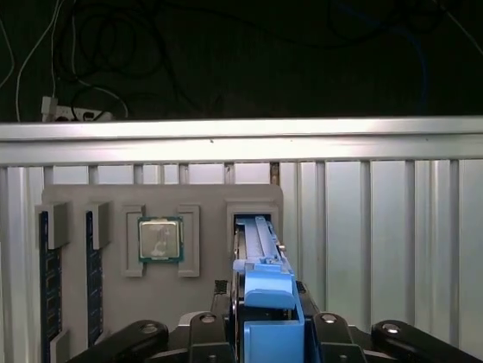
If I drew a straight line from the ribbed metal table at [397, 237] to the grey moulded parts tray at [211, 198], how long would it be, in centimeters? Approximately 17 centimeters.
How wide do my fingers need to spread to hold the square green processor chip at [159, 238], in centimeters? 4 centimeters wide.
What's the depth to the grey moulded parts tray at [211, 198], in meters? Approximately 0.29 meters.
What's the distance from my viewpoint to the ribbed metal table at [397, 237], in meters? It's about 0.30 meters away.
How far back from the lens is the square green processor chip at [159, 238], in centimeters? Approximately 28 centimeters.
